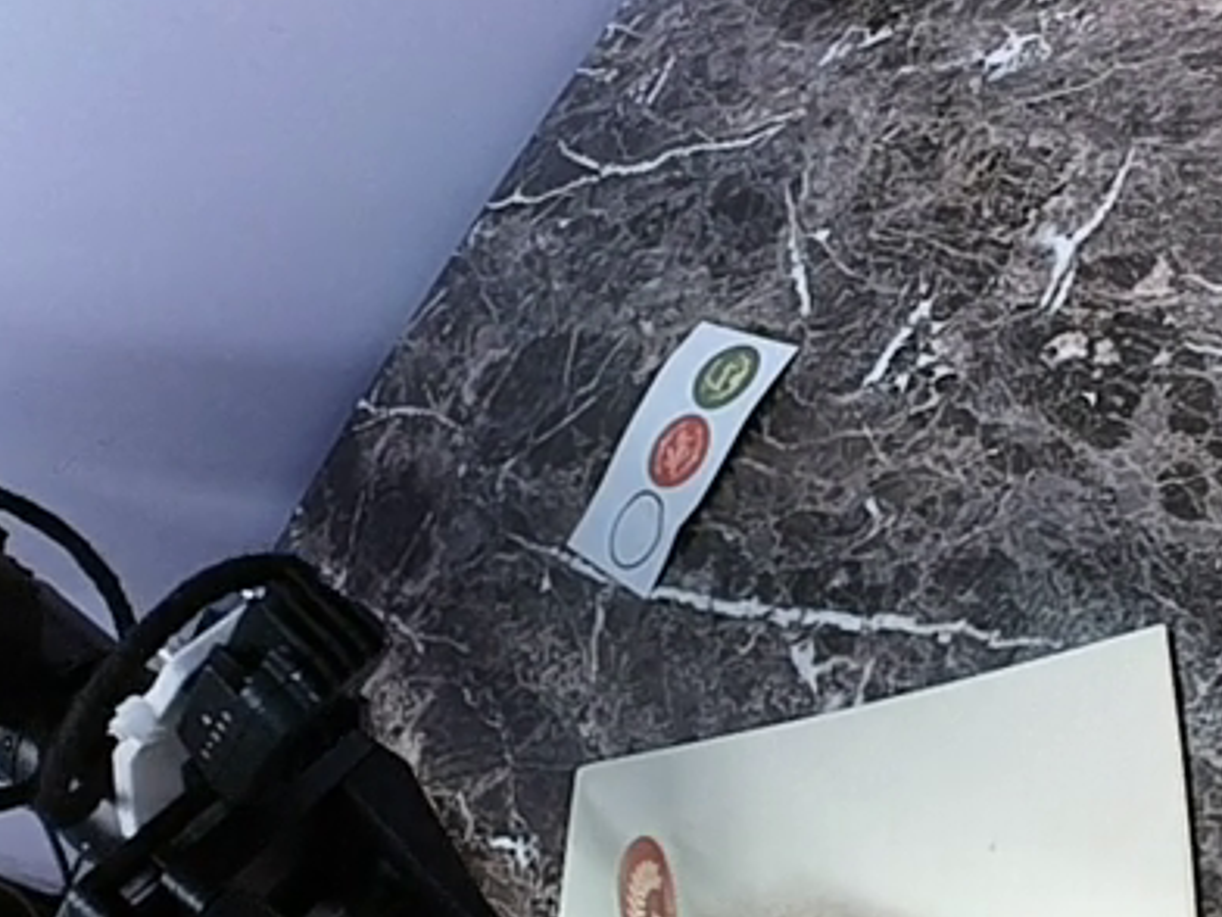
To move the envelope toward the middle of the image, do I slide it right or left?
left
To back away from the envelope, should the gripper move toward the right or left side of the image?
left
